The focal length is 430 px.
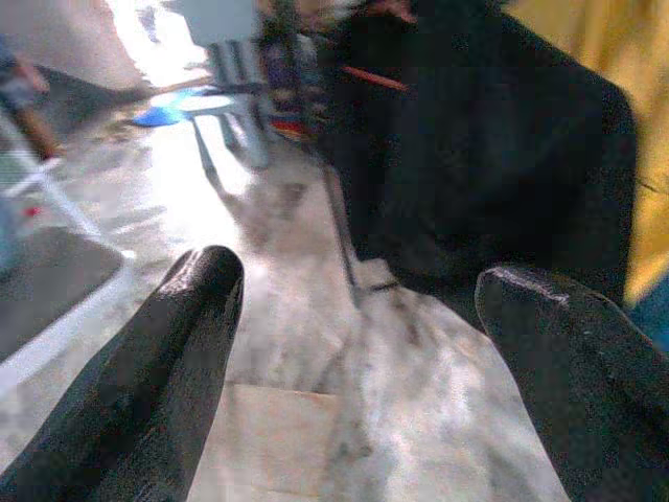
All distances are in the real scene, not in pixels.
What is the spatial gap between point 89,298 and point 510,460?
784 millimetres

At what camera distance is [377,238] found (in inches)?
21.01

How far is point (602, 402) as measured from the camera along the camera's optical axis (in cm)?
6.3

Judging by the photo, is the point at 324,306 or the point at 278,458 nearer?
the point at 278,458

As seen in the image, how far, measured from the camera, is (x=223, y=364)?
88mm

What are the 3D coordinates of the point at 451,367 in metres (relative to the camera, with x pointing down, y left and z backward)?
(0.255, -0.243, -0.917)

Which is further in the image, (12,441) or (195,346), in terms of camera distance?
(12,441)

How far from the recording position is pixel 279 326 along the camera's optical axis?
1078mm

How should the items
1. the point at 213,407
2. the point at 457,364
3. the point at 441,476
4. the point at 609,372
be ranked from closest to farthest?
the point at 609,372
the point at 213,407
the point at 441,476
the point at 457,364

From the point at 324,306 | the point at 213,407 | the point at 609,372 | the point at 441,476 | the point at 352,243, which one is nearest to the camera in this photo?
the point at 609,372

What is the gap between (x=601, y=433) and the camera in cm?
6.3

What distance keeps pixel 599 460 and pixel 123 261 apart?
0.800 m

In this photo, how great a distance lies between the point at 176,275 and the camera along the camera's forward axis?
8.3cm

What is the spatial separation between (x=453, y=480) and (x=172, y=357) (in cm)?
82.8

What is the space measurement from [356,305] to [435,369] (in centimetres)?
26.3

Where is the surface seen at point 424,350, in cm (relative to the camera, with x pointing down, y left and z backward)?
(22.9, -19.4, -95.7)

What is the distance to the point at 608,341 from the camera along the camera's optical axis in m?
0.065

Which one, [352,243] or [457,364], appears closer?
[352,243]

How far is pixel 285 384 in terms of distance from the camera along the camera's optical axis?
3.101 feet

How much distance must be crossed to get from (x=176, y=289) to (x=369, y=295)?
40.64 inches

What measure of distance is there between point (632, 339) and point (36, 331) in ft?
2.558

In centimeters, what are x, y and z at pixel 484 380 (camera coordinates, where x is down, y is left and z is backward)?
(27.3, -30.4, -88.3)

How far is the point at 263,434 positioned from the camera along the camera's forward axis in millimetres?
864
